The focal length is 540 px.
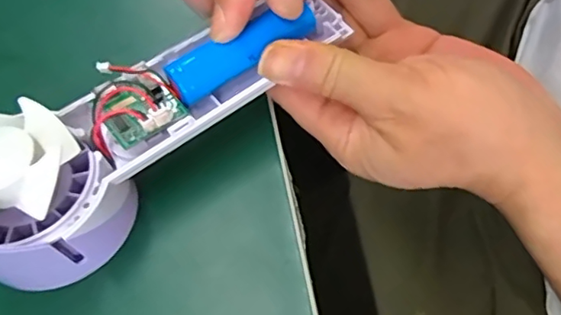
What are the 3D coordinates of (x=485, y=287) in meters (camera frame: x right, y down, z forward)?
(0.128, 0.082, 0.321)

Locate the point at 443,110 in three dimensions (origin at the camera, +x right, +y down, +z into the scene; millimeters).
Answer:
(65, -18, 205)

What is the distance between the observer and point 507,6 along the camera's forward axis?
434mm

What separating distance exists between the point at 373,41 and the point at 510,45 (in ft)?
0.655

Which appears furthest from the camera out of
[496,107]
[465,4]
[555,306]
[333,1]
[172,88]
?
[465,4]

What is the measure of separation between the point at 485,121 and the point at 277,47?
87 millimetres

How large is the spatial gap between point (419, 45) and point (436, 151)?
7.3cm

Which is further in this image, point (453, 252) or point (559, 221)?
point (453, 252)

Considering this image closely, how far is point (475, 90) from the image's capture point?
202mm

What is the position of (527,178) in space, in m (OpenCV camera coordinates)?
(0.104, 0.009, 0.213)

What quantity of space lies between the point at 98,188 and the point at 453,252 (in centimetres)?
22.1

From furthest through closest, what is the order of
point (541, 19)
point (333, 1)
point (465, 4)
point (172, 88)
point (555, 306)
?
1. point (465, 4)
2. point (541, 19)
3. point (555, 306)
4. point (333, 1)
5. point (172, 88)

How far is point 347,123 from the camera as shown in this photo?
236 mm

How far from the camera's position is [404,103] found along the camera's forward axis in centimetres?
21.0

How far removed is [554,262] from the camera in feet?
0.708

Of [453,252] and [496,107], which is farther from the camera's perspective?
[453,252]

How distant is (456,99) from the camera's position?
20.3cm

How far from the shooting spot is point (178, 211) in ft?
0.795

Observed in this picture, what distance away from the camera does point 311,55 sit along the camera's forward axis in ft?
0.721

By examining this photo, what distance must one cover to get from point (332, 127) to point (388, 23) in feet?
0.211

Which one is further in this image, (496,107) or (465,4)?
(465,4)

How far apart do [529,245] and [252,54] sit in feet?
0.479

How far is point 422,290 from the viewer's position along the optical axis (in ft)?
1.070
